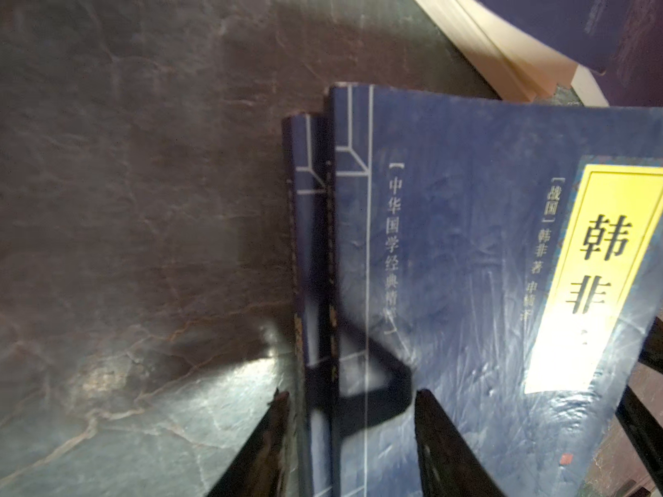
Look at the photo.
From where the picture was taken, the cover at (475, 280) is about 4 inches away.
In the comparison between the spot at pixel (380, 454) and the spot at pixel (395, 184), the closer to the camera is the spot at pixel (395, 184).
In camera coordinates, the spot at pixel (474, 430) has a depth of 5 inches.
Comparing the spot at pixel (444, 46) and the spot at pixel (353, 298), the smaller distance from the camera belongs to the spot at pixel (353, 298).
